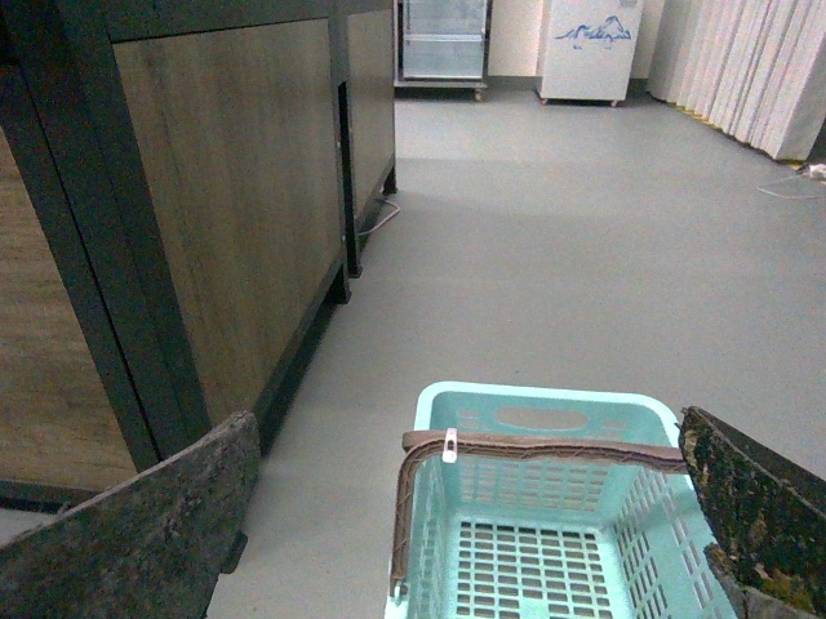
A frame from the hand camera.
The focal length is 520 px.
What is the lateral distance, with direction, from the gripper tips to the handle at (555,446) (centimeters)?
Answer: right by 9.8 centimeters
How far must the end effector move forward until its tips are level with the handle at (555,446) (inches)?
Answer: 8.0 inches
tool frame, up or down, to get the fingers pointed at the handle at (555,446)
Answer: down
